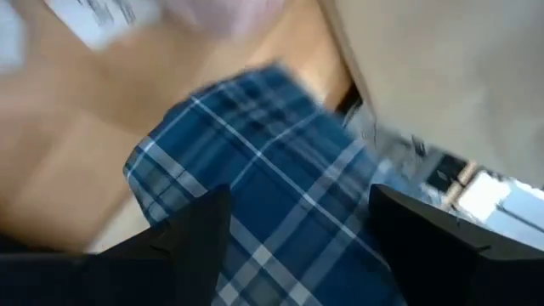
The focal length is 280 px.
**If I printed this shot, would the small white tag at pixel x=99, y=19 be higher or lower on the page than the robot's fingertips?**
higher

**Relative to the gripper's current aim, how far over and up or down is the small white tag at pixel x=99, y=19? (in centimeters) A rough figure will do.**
left 11, then up 7

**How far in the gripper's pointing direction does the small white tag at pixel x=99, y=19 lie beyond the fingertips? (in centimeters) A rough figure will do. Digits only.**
7

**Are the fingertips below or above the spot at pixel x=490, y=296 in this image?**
above

